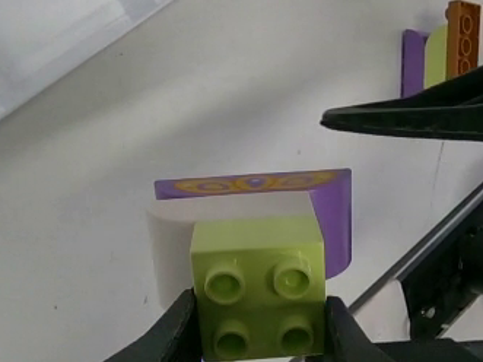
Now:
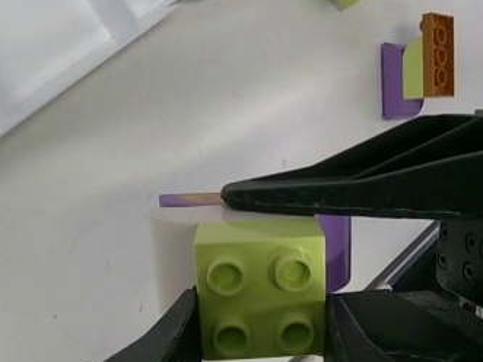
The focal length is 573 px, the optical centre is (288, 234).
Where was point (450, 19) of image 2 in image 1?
[477, 8]
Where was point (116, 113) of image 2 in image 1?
[126, 94]
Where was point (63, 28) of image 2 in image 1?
[74, 1]
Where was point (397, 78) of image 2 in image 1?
[418, 67]
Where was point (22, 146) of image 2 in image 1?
[26, 126]
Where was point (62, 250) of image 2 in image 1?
[65, 238]
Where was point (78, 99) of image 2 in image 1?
[87, 78]
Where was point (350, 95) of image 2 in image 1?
[369, 83]
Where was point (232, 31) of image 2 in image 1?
[251, 11]
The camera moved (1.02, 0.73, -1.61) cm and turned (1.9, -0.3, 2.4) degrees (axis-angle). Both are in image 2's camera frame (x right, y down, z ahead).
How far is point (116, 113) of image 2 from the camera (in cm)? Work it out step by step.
Same point in image 1: (126, 94)
Lens distortion: small
Without the rotation = (126, 94) rotated by (-1.9, 0.3, -2.4) degrees = (125, 121)
Shift in x = 125 - 116 = 9 px, too small to triangulate
Depth ~ 31.9 cm
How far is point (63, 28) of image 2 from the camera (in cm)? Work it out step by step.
Same point in image 1: (74, 1)
Lens distortion: small
Without the rotation = (74, 1) rotated by (-1.9, 0.3, -2.4) degrees = (71, 32)
Shift in x = 71 - 63 = 8 px, too small to triangulate
Depth ~ 29.3 cm
